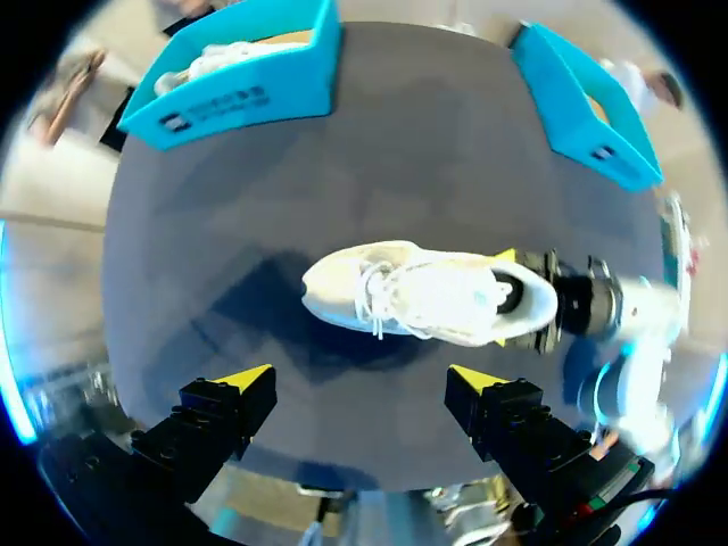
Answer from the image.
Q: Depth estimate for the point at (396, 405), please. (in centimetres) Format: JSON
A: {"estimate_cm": 31.3}
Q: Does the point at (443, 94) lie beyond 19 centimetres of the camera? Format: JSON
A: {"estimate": true}
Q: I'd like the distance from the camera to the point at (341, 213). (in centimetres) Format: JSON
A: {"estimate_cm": 31.1}
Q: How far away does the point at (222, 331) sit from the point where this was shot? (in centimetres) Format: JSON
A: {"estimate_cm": 31.8}
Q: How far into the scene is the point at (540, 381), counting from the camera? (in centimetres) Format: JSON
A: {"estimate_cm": 30.7}
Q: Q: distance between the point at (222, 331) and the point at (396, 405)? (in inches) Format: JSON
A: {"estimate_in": 11.2}
